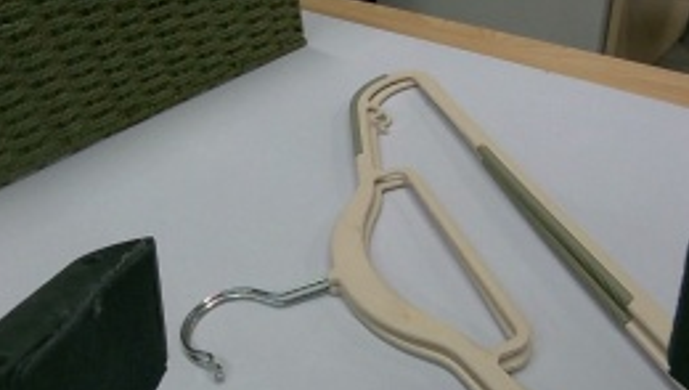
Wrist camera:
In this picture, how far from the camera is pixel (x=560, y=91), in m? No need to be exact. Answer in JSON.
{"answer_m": 0.44}
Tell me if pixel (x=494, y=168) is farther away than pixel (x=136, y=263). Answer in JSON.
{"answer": true}
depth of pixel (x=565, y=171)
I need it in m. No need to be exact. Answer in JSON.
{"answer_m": 0.35}
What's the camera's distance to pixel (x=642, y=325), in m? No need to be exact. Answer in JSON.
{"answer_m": 0.25}
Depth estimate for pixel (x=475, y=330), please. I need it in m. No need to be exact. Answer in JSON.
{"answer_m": 0.26}
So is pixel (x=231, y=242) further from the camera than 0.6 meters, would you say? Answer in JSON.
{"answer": false}
